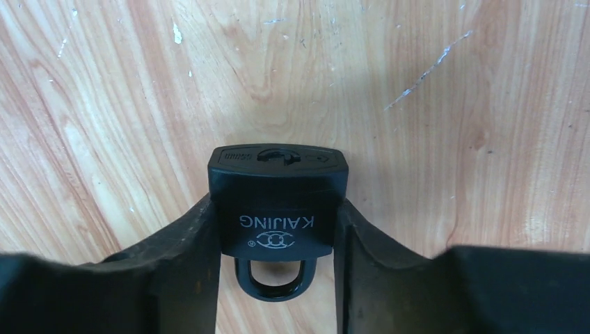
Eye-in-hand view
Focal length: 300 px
range delta the spot at column 523, row 154 minus the spot at column 51, row 13 = 23 mm.
the spot at column 378, row 28 observed depth = 119 mm.
estimated depth of the spot at column 263, row 78 = 128 mm.
viewer distance to the spot at column 201, row 170 = 146 mm.
